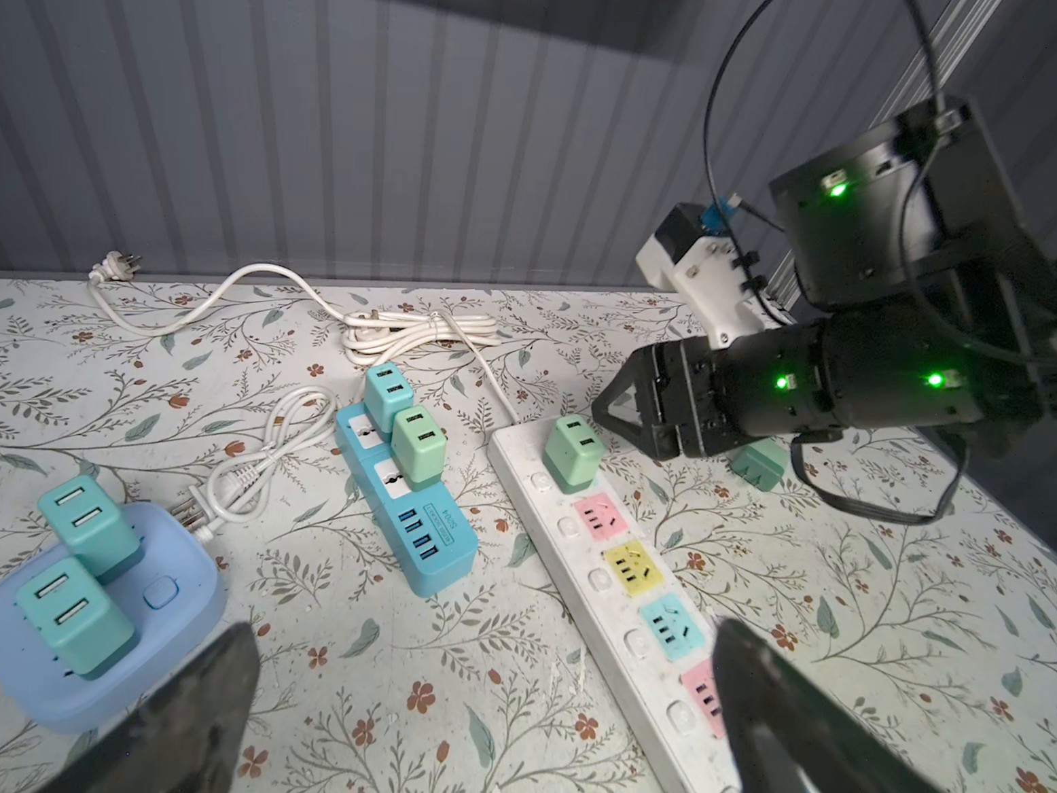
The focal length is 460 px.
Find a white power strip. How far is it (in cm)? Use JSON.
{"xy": [640, 633], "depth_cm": 30.3}
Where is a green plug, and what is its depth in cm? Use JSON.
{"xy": [576, 449], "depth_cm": 34.4}
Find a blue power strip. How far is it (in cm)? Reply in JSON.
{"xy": [431, 537], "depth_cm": 32.4}
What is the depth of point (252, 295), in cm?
52.4
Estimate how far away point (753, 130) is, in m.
0.627
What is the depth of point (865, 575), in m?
0.407
